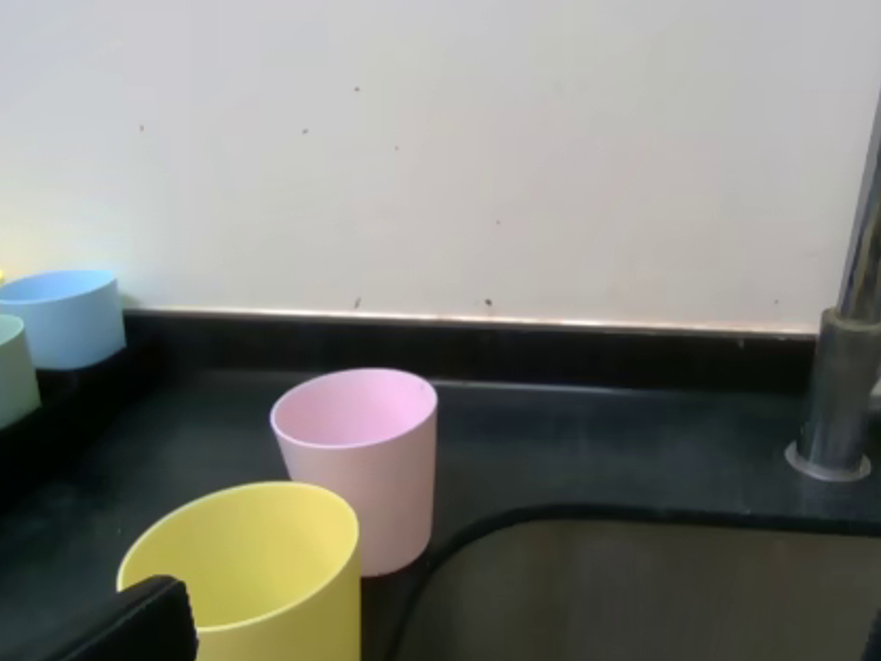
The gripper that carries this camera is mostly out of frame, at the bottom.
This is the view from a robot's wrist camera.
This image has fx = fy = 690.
For alignment with the yellow cup at pixel (256, 541), would you move the gripper left or right? Answer: left
do i go right to grab the faucet? Yes or no? Answer: yes
Along the gripper's pointing direction, would the faucet lie beyond a 40 cm advance? Yes or no? Answer: no
Please tell me the depth of the yellow cup at pixel (256, 541) as seen from the camera. In centimeters, please. Digits only. Answer: 26.4
